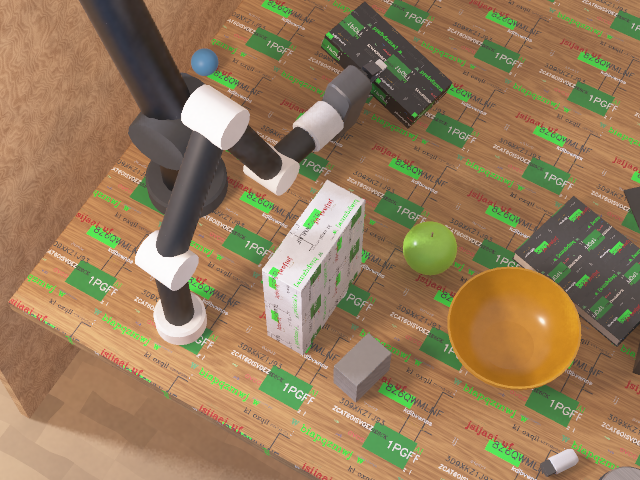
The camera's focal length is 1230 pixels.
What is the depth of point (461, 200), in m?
1.834
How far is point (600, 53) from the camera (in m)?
1.963
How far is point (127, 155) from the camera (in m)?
1.871
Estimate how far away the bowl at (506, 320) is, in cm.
166.2
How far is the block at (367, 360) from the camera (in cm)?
170.2
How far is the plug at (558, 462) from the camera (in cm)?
164.0
